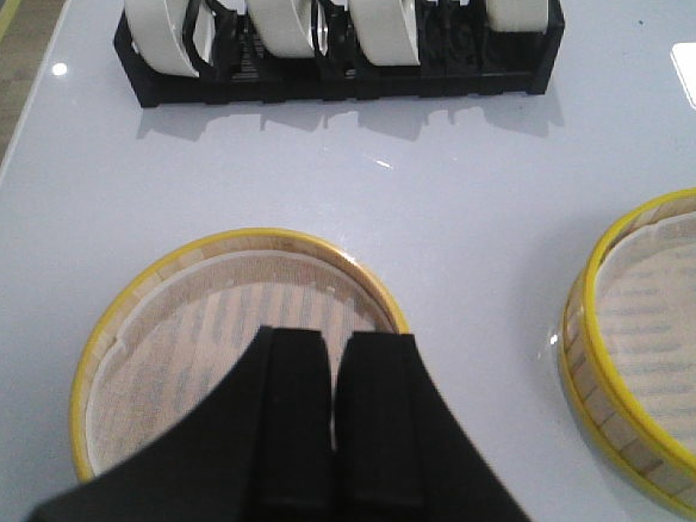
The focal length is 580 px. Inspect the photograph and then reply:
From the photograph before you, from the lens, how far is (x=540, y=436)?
40.0cm

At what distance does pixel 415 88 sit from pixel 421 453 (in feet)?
1.715

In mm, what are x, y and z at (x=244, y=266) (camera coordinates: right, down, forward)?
(-79, 4, 446)

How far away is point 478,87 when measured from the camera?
56.1 centimetres

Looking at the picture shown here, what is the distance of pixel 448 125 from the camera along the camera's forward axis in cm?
55.2

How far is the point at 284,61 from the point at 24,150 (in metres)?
0.265

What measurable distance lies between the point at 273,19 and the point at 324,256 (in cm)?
23.4

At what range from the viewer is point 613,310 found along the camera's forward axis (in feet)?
1.355

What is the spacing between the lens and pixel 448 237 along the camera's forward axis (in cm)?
48.8

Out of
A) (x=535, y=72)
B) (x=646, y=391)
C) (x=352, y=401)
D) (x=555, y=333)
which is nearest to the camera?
(x=352, y=401)

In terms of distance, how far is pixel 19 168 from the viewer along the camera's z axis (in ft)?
1.794

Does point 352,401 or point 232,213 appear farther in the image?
point 232,213

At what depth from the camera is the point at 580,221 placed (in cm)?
48.9

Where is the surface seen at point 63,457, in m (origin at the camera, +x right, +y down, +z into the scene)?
(-0.198, 0.136, 0.411)

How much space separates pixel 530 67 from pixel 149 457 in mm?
553

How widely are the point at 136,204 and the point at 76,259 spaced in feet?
0.227

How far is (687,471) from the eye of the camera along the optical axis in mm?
330

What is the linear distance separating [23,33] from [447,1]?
1.902m

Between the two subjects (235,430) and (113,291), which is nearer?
(235,430)

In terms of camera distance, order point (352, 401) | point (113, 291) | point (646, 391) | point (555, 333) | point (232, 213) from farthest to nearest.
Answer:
point (232, 213)
point (113, 291)
point (555, 333)
point (646, 391)
point (352, 401)

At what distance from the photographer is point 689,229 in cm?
43.5

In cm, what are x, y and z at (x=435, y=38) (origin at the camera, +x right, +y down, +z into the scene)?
(8.7, -22.1, 57.8)
